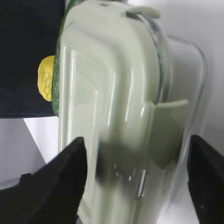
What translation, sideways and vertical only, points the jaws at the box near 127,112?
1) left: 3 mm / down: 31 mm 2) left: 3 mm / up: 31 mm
2) left: 3 mm / up: 31 mm

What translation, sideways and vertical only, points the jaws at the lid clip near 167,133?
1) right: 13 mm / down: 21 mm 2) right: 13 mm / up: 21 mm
2) right: 13 mm / up: 21 mm

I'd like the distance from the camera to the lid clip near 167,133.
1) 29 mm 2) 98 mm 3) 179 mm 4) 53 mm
2) 98 mm

